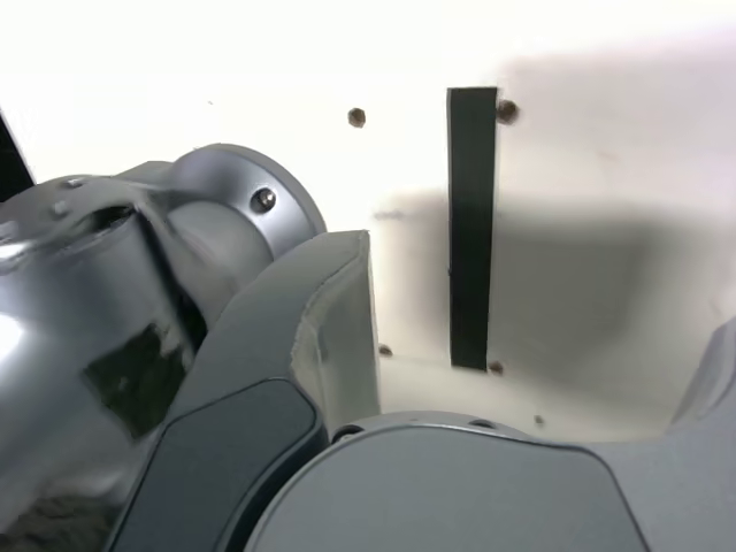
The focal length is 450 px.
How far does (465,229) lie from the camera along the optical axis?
8.27 inches

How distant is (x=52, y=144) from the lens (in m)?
0.275

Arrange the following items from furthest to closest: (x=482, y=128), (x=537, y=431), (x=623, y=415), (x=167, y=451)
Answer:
(x=537, y=431), (x=623, y=415), (x=482, y=128), (x=167, y=451)

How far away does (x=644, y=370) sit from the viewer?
0.217 m

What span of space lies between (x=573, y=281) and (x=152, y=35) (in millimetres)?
230

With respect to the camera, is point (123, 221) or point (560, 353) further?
point (560, 353)

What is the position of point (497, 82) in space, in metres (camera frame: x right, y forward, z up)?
(0.052, 0.173, 0.076)

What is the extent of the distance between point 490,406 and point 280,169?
179 mm

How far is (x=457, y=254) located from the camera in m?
0.219

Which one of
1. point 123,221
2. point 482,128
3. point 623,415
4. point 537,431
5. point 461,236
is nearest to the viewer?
point 123,221

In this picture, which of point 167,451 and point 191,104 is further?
point 191,104

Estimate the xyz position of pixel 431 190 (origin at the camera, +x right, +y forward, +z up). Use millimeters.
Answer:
(31, 206, 40)

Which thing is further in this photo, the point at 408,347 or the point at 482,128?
the point at 408,347

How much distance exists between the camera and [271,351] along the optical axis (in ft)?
0.261

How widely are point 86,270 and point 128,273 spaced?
14 mm

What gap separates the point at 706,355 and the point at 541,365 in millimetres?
71

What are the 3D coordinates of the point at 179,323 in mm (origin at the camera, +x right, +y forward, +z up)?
(-74, 180, -19)

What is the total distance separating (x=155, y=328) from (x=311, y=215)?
0.092m

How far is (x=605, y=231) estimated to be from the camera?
0.189m

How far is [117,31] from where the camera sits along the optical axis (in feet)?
0.717

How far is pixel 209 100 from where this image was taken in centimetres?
22.1

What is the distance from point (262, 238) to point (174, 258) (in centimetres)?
5.1

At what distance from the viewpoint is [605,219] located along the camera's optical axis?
186 mm
